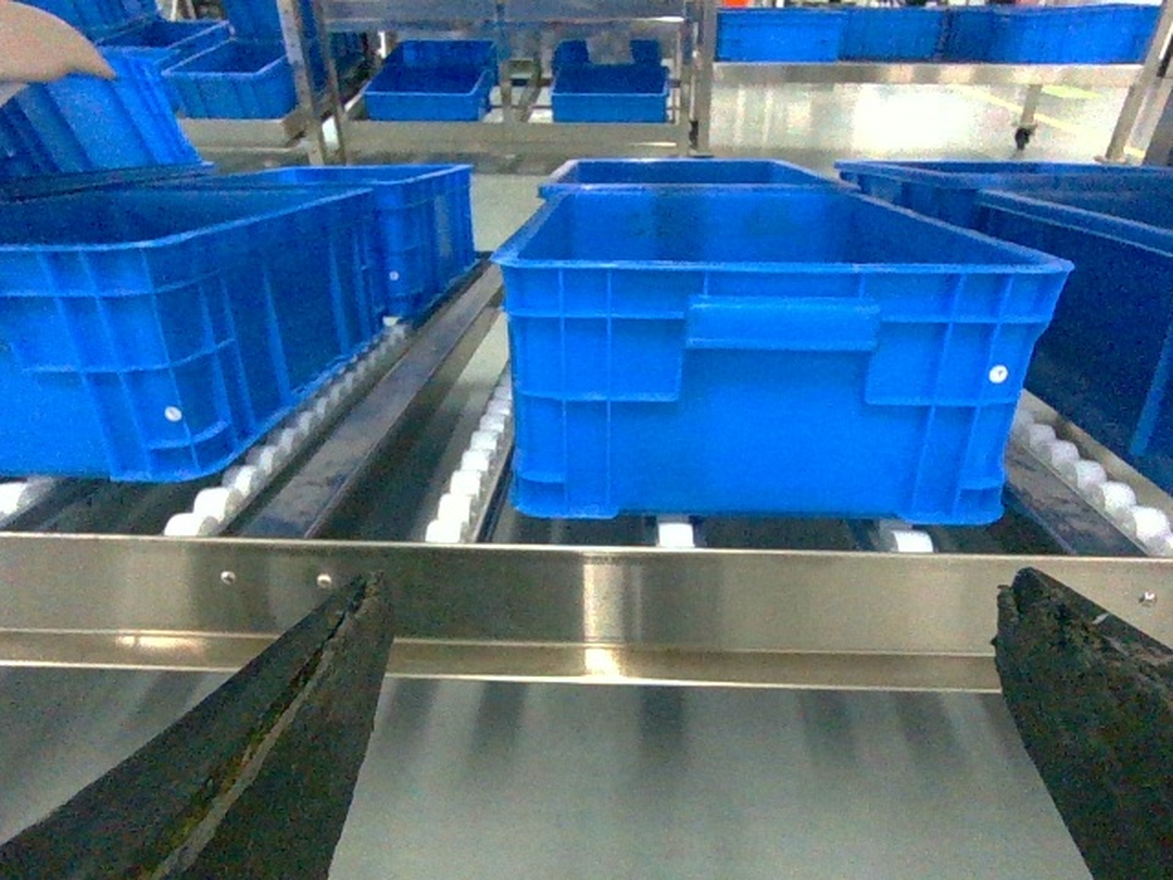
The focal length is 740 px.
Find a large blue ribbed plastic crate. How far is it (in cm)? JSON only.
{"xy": [803, 352], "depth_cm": 41.2}
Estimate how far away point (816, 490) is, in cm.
45.6
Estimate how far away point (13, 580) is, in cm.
42.7
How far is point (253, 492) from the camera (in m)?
0.528
